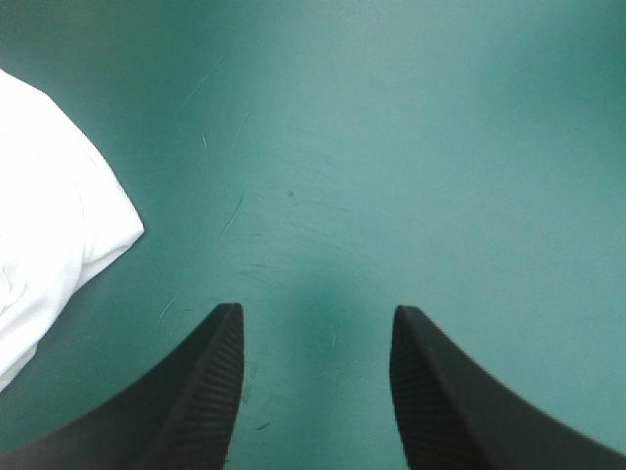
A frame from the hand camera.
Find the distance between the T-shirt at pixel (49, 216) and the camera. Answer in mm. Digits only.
332
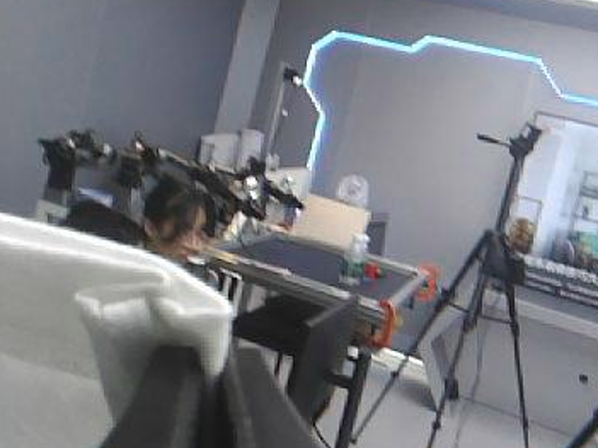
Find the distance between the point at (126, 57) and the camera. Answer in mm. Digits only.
4274
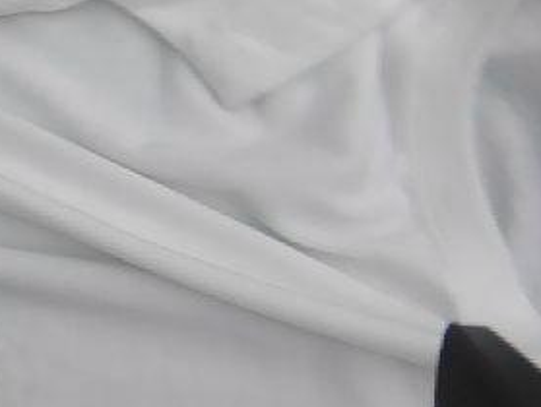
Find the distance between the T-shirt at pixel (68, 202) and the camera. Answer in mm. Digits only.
330
